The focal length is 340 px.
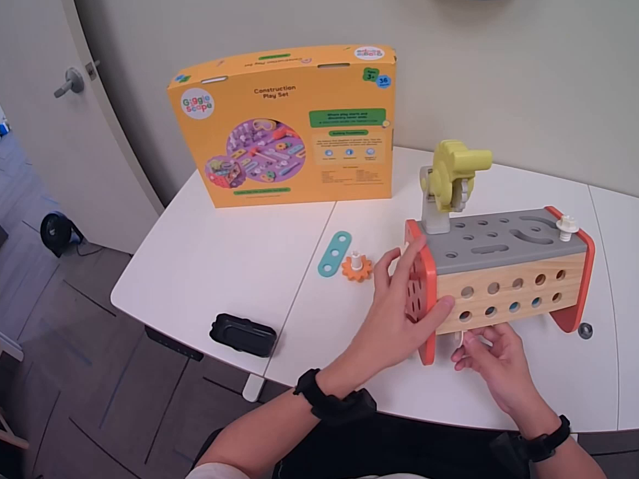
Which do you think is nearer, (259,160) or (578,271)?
(578,271)

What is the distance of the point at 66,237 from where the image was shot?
1688mm

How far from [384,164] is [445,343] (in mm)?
346

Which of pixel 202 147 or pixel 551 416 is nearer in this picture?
pixel 551 416

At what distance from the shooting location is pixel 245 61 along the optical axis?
1.643 ft

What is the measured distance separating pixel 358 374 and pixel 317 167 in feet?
1.357

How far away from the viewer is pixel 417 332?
1.182 feet

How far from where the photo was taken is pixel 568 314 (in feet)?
1.393

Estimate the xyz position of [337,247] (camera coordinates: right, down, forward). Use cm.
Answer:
(3.4, 1.5, 63.4)

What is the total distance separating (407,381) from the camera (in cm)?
46.0

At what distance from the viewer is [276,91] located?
1.696 feet

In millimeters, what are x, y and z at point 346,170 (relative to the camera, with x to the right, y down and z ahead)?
(51, -135, 644)

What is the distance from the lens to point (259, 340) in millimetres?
523

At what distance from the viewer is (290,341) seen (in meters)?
0.537

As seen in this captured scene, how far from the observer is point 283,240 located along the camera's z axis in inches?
26.03

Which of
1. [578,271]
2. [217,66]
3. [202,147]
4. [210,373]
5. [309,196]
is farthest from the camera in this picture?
[210,373]

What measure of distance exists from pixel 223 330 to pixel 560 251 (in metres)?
0.525

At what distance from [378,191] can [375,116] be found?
0.183 metres

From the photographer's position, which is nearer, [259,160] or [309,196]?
[259,160]

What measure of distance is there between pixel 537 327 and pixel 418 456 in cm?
31.2

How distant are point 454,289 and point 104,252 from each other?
1.951 m

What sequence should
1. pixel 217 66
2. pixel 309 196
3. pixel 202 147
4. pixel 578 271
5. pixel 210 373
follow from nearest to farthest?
pixel 578 271 < pixel 217 66 < pixel 202 147 < pixel 309 196 < pixel 210 373

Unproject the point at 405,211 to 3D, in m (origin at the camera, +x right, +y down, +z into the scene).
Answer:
(0.174, -0.056, 0.669)
